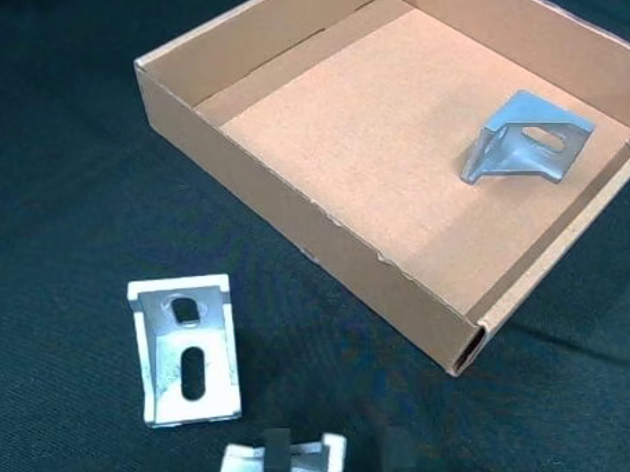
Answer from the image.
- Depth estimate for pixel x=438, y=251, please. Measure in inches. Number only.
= 9.9
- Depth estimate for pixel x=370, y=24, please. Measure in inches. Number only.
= 14.0
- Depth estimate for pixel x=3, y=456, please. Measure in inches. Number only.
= 7.4
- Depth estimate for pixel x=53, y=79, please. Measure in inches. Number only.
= 12.0
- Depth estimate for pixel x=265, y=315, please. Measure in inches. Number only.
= 9.0
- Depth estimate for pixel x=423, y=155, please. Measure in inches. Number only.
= 11.4
